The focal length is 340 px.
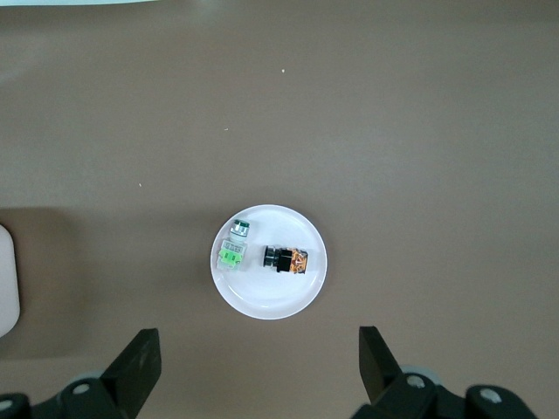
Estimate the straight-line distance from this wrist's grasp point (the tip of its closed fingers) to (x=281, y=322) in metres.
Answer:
0.410

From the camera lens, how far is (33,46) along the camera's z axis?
53.4cm

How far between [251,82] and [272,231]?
0.238 m

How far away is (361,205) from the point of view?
0.538m

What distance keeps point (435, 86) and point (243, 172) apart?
0.328m

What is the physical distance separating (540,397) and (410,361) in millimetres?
218

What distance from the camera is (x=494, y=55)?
517 mm

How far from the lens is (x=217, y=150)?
53.8 cm

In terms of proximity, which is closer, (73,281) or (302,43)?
(302,43)

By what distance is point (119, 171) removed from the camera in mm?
544

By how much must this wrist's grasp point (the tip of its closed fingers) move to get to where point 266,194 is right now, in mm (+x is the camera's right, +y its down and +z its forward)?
(-13, -86, 377)

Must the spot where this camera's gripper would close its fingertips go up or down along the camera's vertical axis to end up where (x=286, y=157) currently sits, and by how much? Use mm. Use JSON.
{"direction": "up", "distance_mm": 144}

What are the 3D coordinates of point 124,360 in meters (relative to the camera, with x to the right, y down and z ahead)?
(-0.057, 0.054, 0.121)

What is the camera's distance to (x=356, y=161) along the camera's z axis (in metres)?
0.533

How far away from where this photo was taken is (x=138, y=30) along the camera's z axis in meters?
0.528

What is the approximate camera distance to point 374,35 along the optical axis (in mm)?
519

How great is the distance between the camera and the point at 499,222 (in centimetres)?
53.3

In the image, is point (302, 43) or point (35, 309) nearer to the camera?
point (302, 43)

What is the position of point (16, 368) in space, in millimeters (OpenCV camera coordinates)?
(-453, 270, 573)

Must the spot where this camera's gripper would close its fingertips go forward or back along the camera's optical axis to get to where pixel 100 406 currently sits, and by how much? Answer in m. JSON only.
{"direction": "back", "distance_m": 0.071}

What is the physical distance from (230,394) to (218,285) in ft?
0.638

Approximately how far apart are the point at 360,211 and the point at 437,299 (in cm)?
19.1

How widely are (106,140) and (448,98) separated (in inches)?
21.47

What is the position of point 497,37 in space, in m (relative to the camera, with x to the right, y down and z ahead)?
(0.332, -0.266, 0.515)
